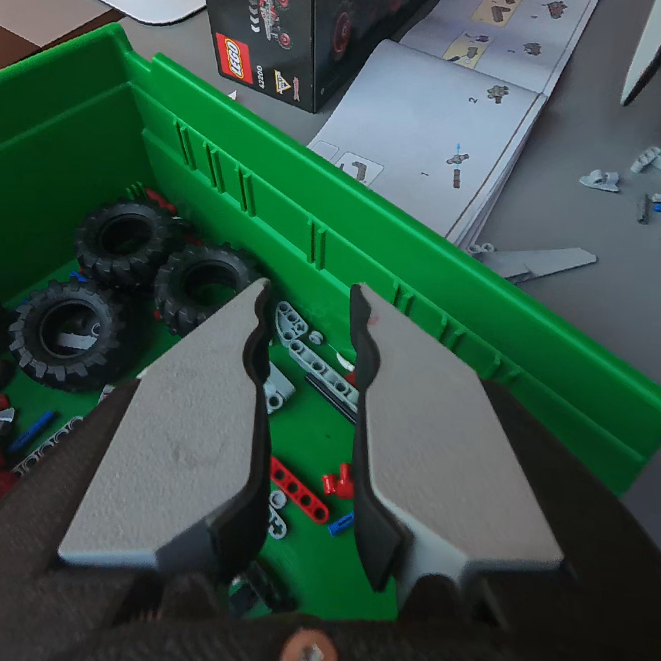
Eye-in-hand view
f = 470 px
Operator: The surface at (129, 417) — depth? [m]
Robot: 0.08 metres
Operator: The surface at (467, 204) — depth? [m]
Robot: 0.30 metres
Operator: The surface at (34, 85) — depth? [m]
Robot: 0.21 metres
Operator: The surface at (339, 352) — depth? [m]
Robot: 0.25 metres
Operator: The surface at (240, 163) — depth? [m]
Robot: 0.21 metres
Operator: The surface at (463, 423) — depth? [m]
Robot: 0.08 metres
